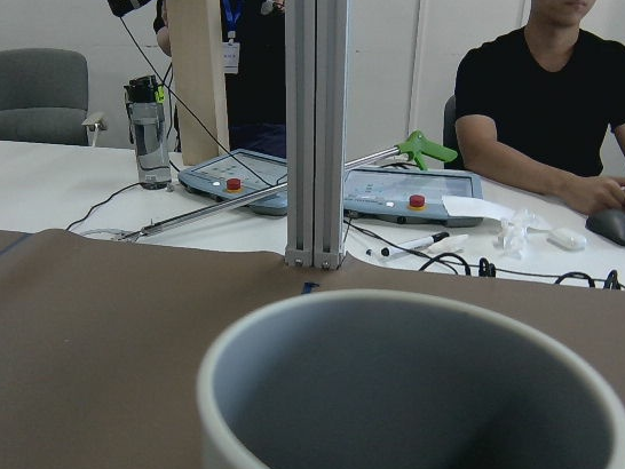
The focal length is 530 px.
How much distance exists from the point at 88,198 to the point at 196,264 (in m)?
0.57

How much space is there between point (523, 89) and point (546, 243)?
21.73 inches

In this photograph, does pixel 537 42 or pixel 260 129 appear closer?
pixel 537 42

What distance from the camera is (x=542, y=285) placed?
606mm

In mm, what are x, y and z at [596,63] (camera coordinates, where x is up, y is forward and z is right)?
(417, 1287, 692)

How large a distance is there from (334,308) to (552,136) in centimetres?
131.9

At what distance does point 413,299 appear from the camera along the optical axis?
0.17 metres

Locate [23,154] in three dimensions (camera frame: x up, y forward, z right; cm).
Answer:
(20.6, 136.7, -74.8)

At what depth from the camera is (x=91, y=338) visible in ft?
1.69

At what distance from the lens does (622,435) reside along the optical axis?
126 mm

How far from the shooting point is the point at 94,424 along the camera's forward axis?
416mm

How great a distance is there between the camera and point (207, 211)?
37.71 inches

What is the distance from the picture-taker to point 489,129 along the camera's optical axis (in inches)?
49.76

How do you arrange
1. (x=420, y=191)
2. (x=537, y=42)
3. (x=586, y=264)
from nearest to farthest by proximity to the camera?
(x=586, y=264) < (x=420, y=191) < (x=537, y=42)

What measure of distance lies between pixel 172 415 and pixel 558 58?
1.26m

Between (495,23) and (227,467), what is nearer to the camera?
(227,467)

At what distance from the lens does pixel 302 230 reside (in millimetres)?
606

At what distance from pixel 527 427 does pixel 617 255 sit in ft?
2.80

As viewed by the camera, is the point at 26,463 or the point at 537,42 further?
the point at 537,42

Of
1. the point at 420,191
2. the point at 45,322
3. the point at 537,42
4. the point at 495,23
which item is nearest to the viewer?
the point at 45,322

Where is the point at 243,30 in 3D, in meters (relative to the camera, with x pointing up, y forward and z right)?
(0.563, 1.459, -0.191)

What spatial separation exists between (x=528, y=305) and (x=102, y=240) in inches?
20.86

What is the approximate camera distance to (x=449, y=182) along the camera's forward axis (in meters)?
1.11
